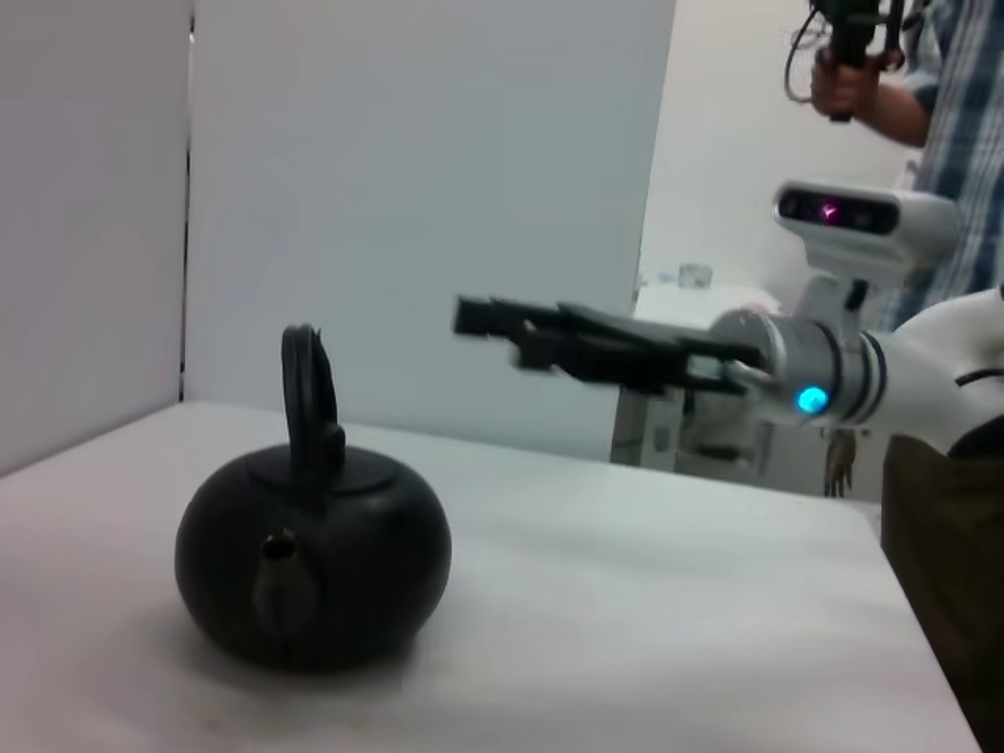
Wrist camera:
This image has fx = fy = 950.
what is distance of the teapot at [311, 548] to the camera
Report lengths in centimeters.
around 41.2cm

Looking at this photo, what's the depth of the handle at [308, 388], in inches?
around 17.0in

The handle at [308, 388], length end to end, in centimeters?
around 6.9cm

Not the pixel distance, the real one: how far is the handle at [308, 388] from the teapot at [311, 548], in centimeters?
around 7.2cm

